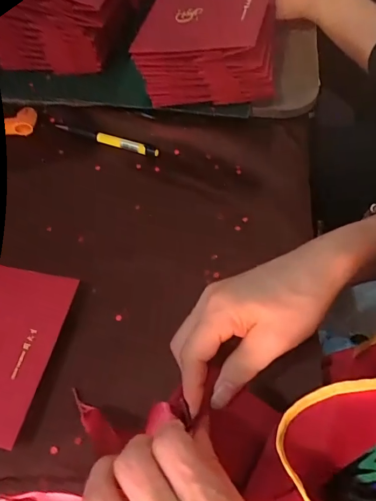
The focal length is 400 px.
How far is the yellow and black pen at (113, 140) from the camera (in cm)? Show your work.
Edges: (54, 126), (159, 153)
Real size parallel to the image plane ≈ 12.1 cm
Size in pixels = √((159 - 54)² + (153 - 126)²) = 108 px
Distance = focal length × real size / size in pixels = 400 × 12.1 / 108 = 44.8 cm
